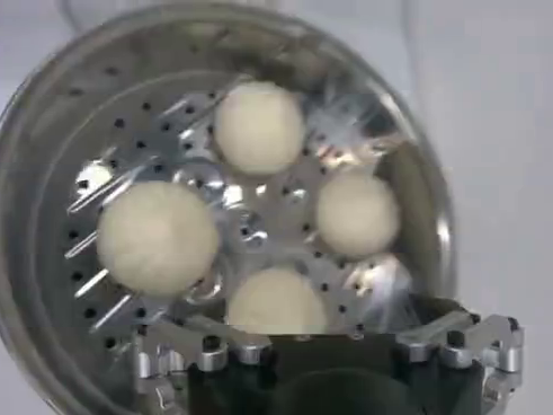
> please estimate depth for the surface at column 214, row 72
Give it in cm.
In this image, the depth of the surface at column 214, row 72 is roughly 31 cm.
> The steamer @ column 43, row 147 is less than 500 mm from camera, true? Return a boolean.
True
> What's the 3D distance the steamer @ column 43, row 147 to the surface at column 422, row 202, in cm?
The 3D distance between the steamer @ column 43, row 147 and the surface at column 422, row 202 comes to 27 cm.
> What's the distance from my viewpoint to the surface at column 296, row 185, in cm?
The surface at column 296, row 185 has a depth from the camera of 32 cm.
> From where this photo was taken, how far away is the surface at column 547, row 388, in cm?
Along the camera's viewing axis, the surface at column 547, row 388 is 40 cm out.
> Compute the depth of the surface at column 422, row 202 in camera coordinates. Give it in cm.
The surface at column 422, row 202 appears at a camera distance of 29 cm.
